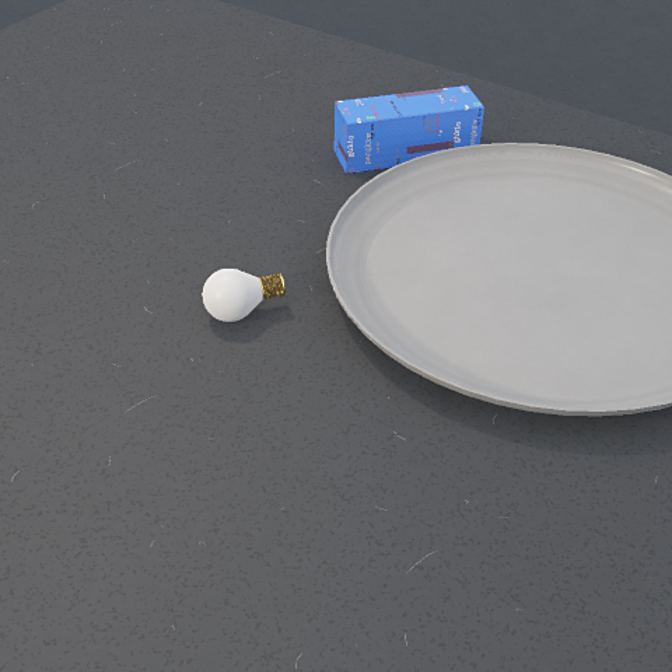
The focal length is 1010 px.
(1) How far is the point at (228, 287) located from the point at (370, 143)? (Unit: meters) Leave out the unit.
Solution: 0.190
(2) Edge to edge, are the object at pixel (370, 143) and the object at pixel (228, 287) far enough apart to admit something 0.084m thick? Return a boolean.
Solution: true
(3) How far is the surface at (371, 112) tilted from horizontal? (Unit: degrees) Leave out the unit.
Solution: 1
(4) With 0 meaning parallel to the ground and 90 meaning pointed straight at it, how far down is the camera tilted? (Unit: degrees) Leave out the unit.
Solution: 41
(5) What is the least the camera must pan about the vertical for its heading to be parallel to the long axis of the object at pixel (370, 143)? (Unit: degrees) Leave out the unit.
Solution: 74
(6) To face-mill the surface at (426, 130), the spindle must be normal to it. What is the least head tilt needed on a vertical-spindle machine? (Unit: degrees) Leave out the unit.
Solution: 90
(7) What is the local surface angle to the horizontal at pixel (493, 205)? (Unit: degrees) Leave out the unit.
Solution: 0
